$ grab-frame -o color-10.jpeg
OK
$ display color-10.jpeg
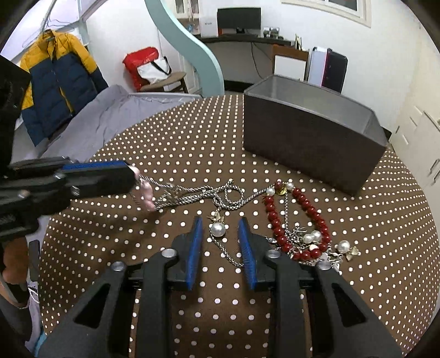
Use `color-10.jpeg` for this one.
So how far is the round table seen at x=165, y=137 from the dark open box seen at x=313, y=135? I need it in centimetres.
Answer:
17.6 cm.
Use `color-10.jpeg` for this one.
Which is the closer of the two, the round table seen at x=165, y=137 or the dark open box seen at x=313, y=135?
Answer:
The dark open box.
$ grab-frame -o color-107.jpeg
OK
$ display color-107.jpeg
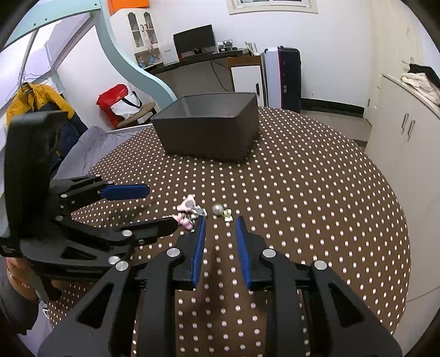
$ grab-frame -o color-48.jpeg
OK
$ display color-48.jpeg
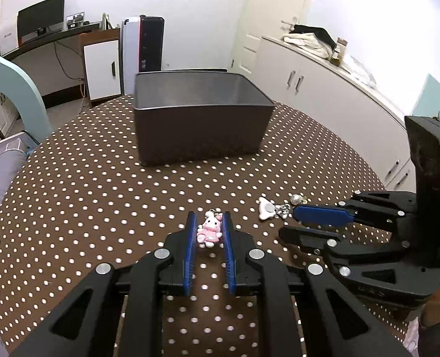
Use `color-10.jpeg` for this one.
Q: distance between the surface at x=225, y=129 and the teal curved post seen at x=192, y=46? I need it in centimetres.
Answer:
59.3 cm.
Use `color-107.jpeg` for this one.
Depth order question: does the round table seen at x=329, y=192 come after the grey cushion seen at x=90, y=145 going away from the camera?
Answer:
No.
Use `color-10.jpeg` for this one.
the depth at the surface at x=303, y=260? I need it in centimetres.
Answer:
10.0 cm.
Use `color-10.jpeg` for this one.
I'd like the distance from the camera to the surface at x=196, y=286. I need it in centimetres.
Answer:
10.0 cm.
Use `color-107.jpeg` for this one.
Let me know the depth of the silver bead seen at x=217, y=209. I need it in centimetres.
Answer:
16.8 cm.
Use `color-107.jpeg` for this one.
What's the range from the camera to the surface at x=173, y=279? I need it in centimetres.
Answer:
6.4 cm.
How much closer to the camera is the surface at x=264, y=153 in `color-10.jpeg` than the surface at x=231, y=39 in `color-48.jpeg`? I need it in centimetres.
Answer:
173.6 cm.
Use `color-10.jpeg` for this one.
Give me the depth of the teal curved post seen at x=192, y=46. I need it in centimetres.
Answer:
53.4 cm.
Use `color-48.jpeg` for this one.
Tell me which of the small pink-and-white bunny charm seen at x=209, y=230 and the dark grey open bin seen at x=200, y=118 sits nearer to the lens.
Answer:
The small pink-and-white bunny charm.
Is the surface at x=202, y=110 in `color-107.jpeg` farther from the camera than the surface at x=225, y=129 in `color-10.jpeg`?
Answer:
Yes.
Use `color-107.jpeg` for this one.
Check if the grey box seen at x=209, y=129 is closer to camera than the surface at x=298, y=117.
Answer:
Yes.
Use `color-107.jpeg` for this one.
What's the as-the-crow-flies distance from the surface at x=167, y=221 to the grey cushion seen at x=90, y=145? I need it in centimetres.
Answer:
116.3 cm.
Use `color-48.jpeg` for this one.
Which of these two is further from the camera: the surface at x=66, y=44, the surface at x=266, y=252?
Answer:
The surface at x=66, y=44.
